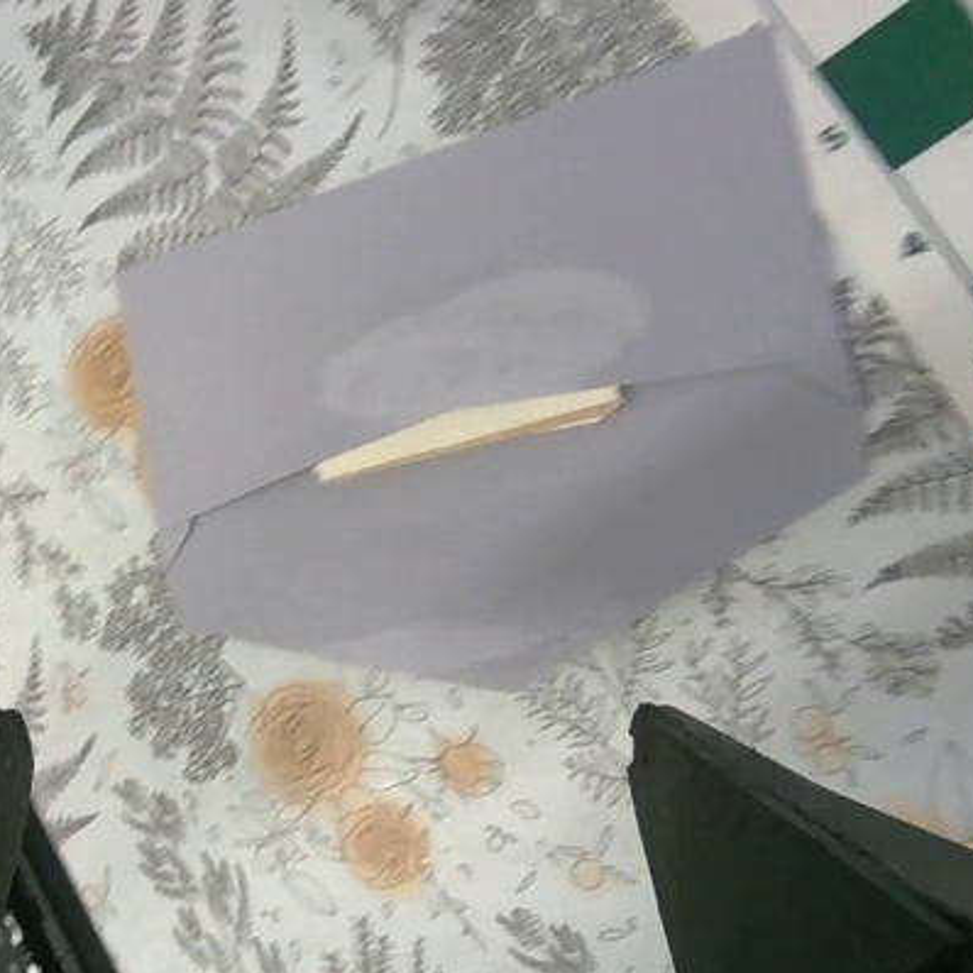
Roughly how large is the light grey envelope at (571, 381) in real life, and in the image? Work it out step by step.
Real size: about 21.9 cm
Endpoints: (162, 537), (831, 283)
Size in pixels = sqrt((831 - 162)^2 + (537 - 283)^2) = 716 px
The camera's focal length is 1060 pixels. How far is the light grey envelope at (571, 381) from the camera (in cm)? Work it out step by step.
Depth = focal length * real size / size in pixels = 1060 * 21.9 / 716 = 32.4 cm
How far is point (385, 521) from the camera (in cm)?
33.6
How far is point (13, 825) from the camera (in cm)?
14.4
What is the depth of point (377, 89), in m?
0.337
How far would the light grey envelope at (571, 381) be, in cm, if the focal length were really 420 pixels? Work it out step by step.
Depth = focal length * real size / size in pixels = 420 * 21.9 / 716 = 12.8 cm
